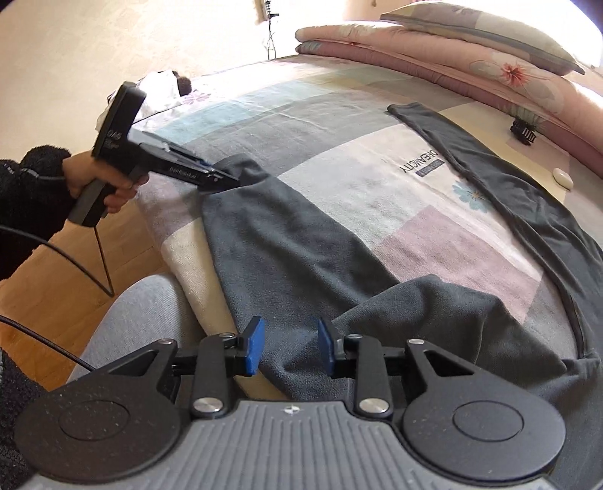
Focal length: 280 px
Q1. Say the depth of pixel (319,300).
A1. 236 mm.

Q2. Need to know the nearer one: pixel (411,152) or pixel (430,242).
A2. Pixel (430,242).

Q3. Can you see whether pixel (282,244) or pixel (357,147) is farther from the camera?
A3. Pixel (357,147).

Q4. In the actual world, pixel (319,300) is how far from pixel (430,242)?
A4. 141 mm.

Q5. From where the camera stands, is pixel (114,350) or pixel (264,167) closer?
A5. Pixel (114,350).

